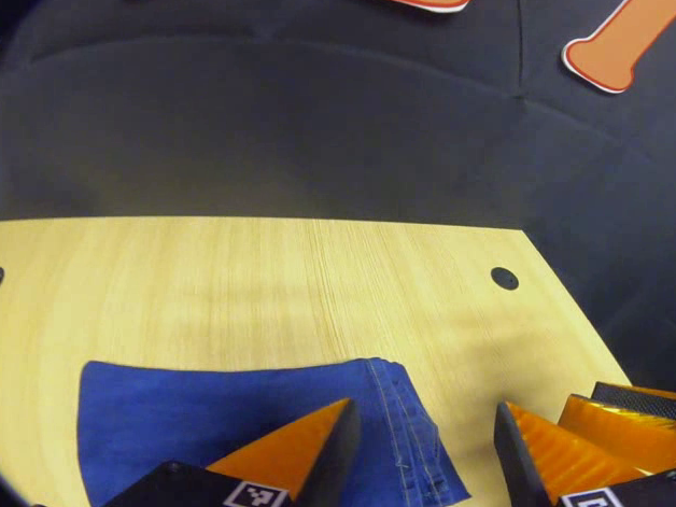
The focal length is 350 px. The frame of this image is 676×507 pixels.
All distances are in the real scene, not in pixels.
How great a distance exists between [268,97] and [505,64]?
0.286m

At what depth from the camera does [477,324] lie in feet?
1.400

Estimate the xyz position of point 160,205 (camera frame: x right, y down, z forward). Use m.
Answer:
(-0.305, -0.091, 0.524)

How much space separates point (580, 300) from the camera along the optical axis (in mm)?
620

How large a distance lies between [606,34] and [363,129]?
364 mm

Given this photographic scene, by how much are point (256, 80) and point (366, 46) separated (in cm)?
13.4

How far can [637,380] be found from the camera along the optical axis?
22.32 inches

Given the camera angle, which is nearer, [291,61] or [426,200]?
[291,61]

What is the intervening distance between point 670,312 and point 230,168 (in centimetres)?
93.2

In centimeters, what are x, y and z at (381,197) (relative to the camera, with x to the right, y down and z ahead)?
(6.6, -10.0, 53.1)

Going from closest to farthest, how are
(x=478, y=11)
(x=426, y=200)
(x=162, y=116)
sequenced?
(x=478, y=11)
(x=162, y=116)
(x=426, y=200)

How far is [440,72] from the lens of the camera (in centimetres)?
34.1

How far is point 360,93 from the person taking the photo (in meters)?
0.388

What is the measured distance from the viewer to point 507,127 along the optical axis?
0.393 metres

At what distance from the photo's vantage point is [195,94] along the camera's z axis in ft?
1.169

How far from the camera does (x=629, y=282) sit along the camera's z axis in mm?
533

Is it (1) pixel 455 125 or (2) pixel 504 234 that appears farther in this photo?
(2) pixel 504 234

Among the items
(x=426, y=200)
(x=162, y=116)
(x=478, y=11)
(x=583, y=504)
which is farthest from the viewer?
(x=426, y=200)

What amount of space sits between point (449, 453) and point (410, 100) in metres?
0.457

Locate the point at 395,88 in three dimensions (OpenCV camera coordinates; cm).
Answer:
(5.8, -23.1, 37.8)

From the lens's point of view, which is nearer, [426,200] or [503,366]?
[503,366]

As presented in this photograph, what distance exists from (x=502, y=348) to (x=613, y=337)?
483mm

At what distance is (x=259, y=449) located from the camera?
10.7 centimetres
